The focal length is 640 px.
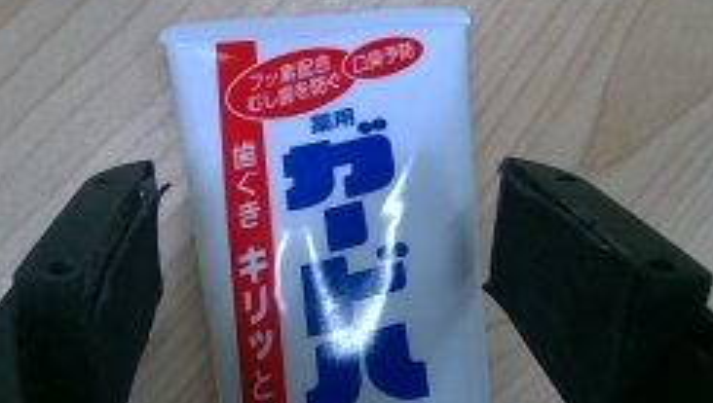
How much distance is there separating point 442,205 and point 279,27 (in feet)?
0.151

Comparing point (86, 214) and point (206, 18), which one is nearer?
point (86, 214)

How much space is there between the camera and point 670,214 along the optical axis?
0.140 m

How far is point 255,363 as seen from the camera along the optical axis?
0.333ft

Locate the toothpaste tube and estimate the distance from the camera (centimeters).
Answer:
[343, 287], 10.7 centimeters

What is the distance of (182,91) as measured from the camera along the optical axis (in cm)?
11.5

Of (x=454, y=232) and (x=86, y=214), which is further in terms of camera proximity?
(x=454, y=232)

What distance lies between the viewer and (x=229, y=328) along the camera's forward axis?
0.105 metres

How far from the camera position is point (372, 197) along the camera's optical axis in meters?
0.113

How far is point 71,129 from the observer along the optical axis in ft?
0.404

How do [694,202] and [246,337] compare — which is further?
[694,202]

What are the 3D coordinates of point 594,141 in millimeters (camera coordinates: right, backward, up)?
(48, -139, 13)

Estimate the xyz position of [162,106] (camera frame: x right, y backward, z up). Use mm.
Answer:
(-40, -126, 20)

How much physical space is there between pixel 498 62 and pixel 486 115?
0.011m

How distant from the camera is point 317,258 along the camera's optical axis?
10.7cm

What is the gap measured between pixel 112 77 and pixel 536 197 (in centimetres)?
8.6

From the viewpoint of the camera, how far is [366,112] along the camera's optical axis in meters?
0.117

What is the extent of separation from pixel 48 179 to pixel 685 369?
0.111 metres
